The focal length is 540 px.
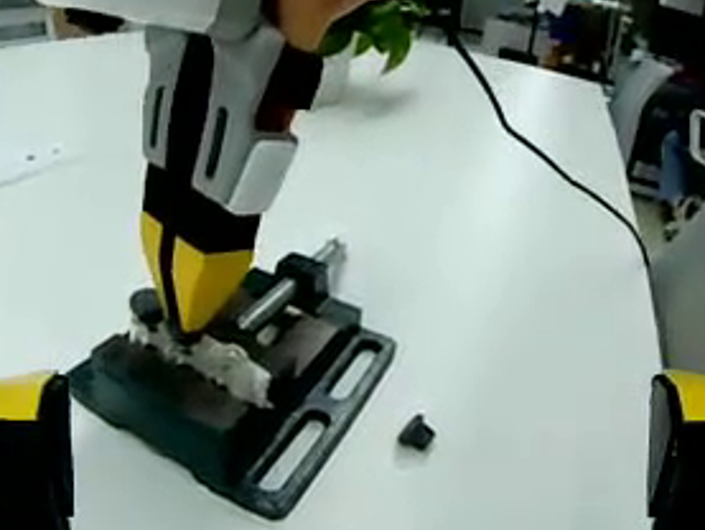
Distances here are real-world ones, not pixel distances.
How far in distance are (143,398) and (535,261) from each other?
37.3 centimetres

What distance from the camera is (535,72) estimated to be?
1.576 meters

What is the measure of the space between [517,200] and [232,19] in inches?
20.43

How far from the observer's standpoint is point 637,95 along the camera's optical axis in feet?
8.016

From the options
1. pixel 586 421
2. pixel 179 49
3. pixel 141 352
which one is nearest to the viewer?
pixel 179 49

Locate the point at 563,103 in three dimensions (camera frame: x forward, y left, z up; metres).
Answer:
(1.200, -0.521, 0.378)

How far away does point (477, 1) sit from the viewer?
4556 millimetres

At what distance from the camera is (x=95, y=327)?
307 millimetres

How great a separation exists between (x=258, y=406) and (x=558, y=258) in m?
0.351

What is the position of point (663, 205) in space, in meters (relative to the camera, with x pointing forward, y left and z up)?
(2.570, -1.688, 0.253)

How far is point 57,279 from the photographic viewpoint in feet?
1.104

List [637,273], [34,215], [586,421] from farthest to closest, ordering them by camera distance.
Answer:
[637,273]
[34,215]
[586,421]

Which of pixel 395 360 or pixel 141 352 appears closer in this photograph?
pixel 141 352

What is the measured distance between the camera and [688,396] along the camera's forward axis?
90 mm

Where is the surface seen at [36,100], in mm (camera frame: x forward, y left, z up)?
(645, 453, 213)

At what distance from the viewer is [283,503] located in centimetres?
22.7

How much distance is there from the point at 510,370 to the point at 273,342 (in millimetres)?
155

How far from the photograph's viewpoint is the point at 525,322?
0.392m

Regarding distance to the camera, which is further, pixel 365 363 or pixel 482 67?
pixel 482 67

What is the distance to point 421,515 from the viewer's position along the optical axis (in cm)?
23.8

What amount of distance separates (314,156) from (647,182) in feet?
8.607

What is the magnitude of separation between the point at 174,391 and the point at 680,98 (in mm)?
2823
